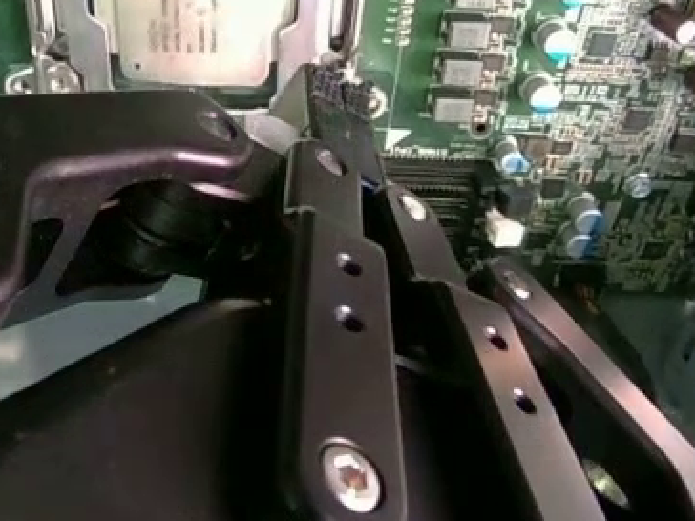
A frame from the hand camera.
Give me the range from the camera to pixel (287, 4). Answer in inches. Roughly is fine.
7

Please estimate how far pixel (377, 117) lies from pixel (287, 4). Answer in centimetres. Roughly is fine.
4

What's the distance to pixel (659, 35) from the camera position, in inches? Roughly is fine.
8

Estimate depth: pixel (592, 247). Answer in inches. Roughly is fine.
9

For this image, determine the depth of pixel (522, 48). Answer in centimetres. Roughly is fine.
20

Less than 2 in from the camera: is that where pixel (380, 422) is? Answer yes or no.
no

